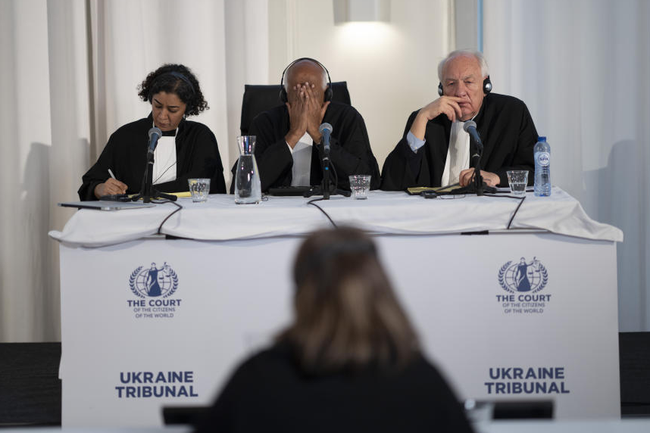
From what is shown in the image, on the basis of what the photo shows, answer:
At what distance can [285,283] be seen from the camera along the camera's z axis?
5.16 metres

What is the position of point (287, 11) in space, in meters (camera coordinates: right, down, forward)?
(-0.24, -1.34, 9.33)

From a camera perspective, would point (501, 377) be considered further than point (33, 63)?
No

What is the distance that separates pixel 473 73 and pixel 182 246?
2240 mm

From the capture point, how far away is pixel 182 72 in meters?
7.62

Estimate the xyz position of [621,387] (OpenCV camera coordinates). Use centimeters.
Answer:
(135, 78, 650)

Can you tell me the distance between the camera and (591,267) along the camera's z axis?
5.12 m

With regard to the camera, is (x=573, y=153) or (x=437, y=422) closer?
(x=437, y=422)

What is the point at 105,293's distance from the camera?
5.12m

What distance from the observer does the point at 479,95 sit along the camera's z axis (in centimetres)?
694

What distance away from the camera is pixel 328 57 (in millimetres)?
9420

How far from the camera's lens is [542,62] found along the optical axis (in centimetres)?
893

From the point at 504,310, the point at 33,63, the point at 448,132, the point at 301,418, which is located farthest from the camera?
the point at 33,63

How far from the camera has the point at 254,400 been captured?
1.83m

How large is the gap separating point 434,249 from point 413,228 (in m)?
0.12

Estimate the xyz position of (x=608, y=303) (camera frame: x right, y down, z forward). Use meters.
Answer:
(1.02, 0.31, 5.12)

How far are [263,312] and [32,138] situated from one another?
391 centimetres

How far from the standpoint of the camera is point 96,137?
887cm

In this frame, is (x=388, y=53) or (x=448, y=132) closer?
(x=448, y=132)

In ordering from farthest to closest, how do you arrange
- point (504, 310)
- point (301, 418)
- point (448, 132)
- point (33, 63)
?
point (33, 63), point (448, 132), point (504, 310), point (301, 418)

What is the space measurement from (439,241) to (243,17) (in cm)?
414

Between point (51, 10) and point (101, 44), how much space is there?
403mm

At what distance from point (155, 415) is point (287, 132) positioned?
2384 mm
